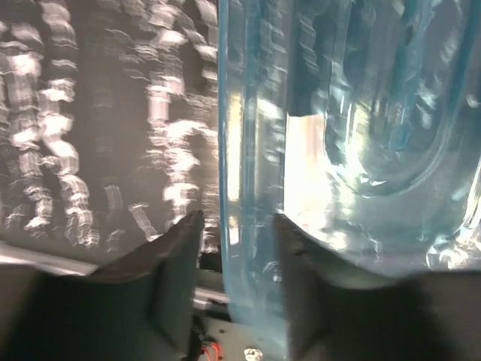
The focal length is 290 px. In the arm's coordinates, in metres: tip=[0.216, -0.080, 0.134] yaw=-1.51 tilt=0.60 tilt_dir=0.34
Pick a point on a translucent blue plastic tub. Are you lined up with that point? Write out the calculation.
Translucent blue plastic tub: pixel (349, 98)
Going straight down, the gripper lands at: (264, 167)
Gap right in the image ≈ 0.066 m
Gap up in the image ≈ 0.060 m
Image right, in the arm's axes = (cos(yaw), sin(yaw)) = (cos(-1.51), sin(-1.51)) = (0.061, -0.998)
Image up, in the arm's axes = (-sin(yaw), cos(yaw)) = (0.998, 0.061)
Move = gap right * image right + gap up * image up = 0.066 * (0.061, -0.998) + 0.060 * (0.998, 0.061) = (0.064, -0.062) m
New position = tip + move = (0.216, -0.080) + (0.064, -0.062) = (0.280, -0.142) m
Distance to move = sqrt(0.064^2 + (-0.062)^2) = 0.089 m
Lined up (within 0.02 m)? 0.089 >= 0.02, so no
